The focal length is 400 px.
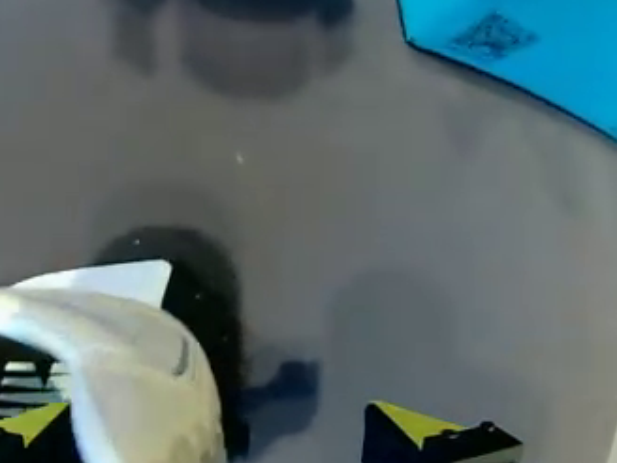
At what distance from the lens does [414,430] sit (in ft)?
0.279

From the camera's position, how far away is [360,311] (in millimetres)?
197

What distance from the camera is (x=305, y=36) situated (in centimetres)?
19.9

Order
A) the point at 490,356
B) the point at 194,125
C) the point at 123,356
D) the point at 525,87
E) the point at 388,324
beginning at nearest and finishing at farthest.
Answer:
the point at 123,356 < the point at 194,125 < the point at 388,324 < the point at 490,356 < the point at 525,87

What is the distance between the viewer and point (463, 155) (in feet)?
0.751

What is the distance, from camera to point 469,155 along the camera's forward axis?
23.1cm

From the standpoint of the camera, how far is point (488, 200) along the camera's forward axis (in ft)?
0.765

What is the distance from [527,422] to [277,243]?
237 millimetres

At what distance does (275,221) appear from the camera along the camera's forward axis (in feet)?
0.607

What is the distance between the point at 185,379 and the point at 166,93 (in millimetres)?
137

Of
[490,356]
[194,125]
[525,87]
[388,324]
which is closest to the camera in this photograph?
[194,125]

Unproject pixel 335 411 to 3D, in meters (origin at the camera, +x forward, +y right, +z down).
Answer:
(0.189, 0.017, 0.091)

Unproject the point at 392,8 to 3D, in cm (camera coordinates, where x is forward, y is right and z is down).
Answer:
(22.3, 6.0, -14.2)

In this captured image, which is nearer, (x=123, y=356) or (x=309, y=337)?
(x=123, y=356)

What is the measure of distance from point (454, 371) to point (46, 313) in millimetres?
215

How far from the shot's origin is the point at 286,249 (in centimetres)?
18.6

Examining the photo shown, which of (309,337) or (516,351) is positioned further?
(516,351)

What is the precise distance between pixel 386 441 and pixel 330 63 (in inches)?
7.17

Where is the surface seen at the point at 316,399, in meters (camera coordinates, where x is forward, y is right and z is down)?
(0.186, 0.007, 0.083)

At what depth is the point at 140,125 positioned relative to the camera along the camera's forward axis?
167 millimetres

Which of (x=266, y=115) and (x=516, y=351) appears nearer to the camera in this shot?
(x=266, y=115)

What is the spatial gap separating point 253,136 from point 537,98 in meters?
0.234

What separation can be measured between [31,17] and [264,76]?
13.1 cm
